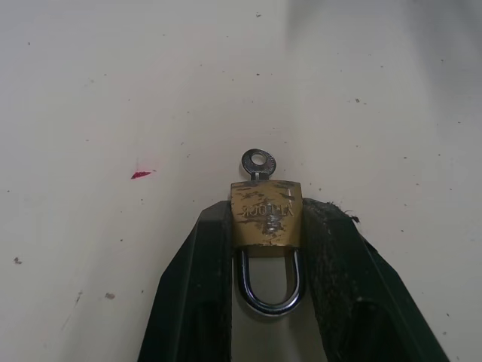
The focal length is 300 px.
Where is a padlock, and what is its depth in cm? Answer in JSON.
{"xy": [266, 207], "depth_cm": 9.1}
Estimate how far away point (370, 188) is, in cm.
11.0
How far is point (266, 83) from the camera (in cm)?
13.6
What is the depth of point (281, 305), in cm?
8.7
